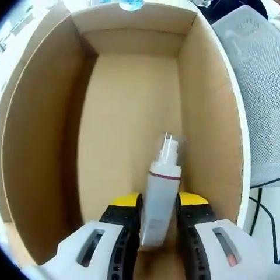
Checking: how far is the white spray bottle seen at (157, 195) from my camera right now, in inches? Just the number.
3.9
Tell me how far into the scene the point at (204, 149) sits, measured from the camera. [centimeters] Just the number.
9.1
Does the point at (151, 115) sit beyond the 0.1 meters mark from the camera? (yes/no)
yes
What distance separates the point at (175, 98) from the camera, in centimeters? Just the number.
14.8
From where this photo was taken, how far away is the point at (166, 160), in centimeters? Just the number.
10.9
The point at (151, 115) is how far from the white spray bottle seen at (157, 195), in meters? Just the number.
0.089
